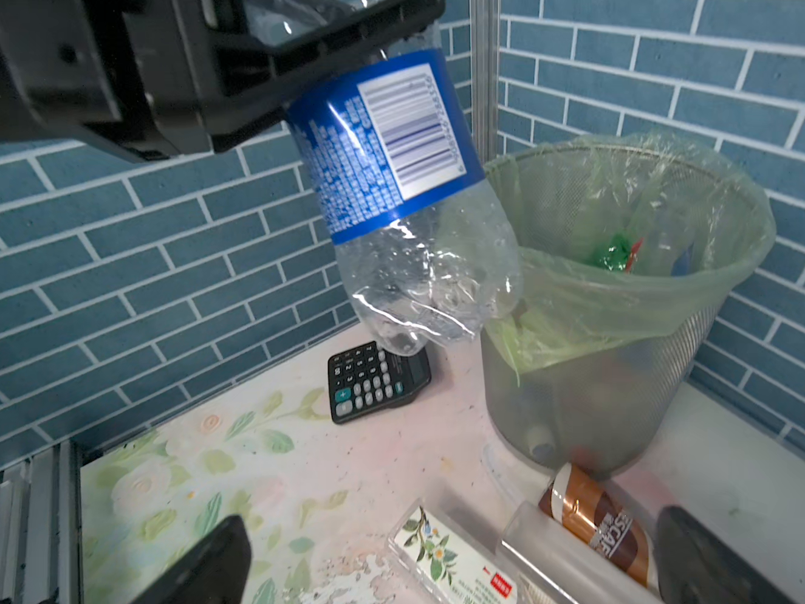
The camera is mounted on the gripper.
In the camera's view, shifting the gripper which way, right or left, would narrow the sideways gap to the brown-wrapped bottle at pixel 576,501?

Right

Splitting the image down the middle, would the right piece hold more or less of the brown-wrapped bottle at pixel 576,501 than the left piece?

More

Bucketing x into two bins where bin 0 is the left half, which does the bin at pixel 589,357 fall in, column 1 or column 0?

Column 1

